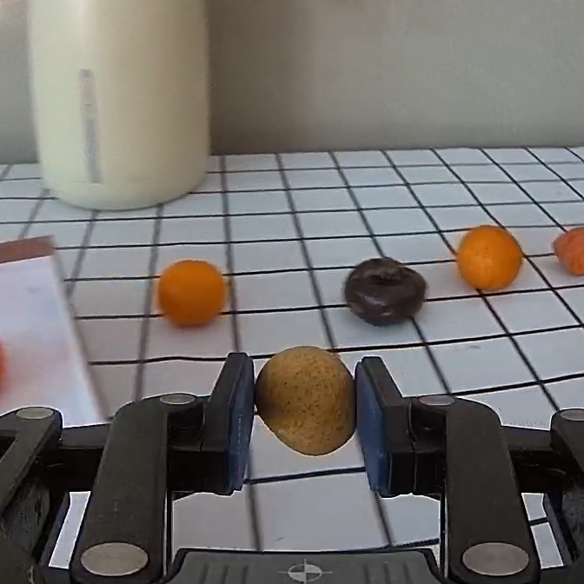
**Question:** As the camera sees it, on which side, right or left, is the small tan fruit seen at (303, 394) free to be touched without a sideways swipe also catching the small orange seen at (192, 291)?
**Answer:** Right

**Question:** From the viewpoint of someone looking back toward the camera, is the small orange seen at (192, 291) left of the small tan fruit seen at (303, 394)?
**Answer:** No

